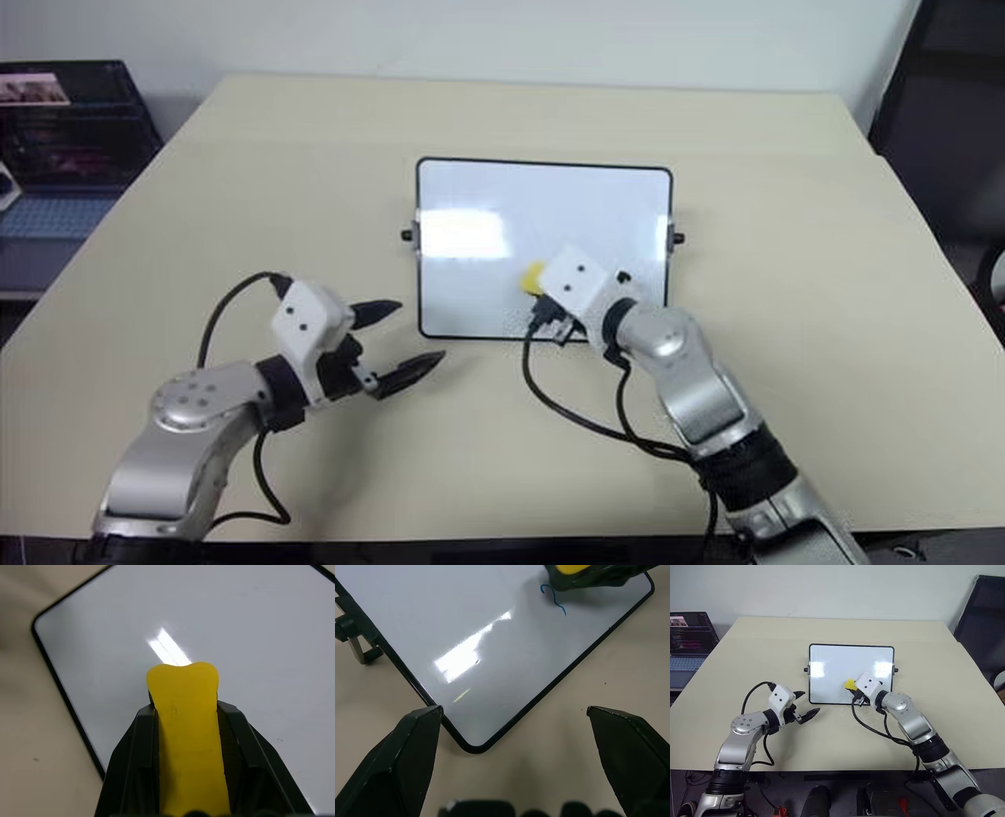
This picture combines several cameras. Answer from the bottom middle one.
Depth-wise, how much farther is the point at (594, 653) than the point at (575, 587)?
About 3.2cm.
When you look at this photo, can you tell me which of the two, the drawings at (554, 598) or the point at (626, 807), is positioned farther away from the camera that took it?
The drawings at (554, 598).
The point at (594, 653) from the drawings at (554, 598), distance?
About 5.6cm.
